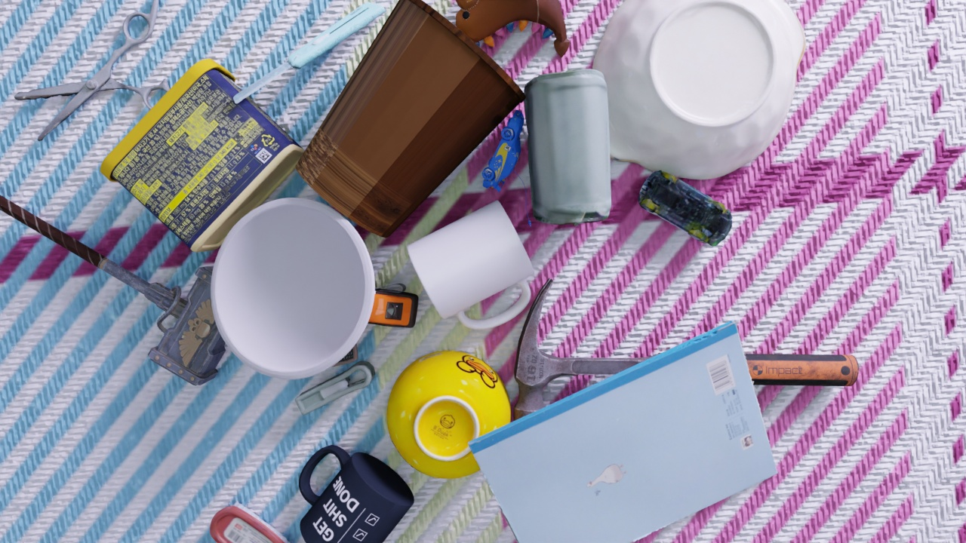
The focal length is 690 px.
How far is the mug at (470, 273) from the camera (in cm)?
62.5
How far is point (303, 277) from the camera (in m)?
0.565
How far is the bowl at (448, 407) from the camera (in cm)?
62.7
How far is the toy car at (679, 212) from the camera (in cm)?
63.8
